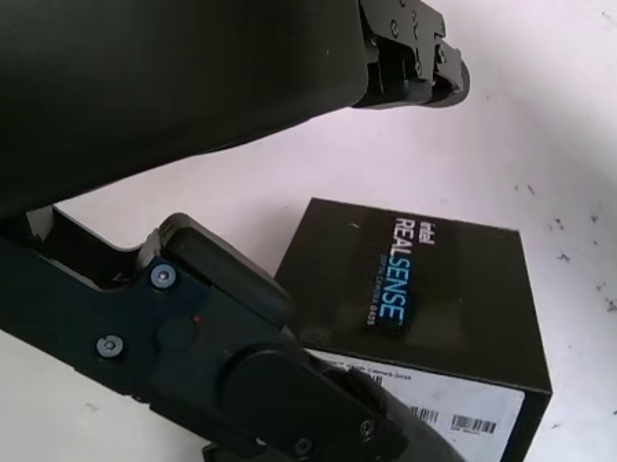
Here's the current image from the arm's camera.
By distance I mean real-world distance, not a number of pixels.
I'm wondering how far point (388, 197) is from point (278, 208).
=> 5.9 cm
is point (221, 200) closer than 50 cm to the camera
True or false?
=> true
Which is farther from the spot the photo was taken from, point (388, 197) or point (487, 17)?
=> point (487, 17)
distance from camera to point (535, 101)?
=> 31.7 cm
please estimate depth for point (278, 208)
=> 29.0 cm
Estimate the camera's range to point (521, 226).
=> 27.4 cm
I'm wondering how far point (521, 226) is from point (535, 101).
=> 9.0 cm
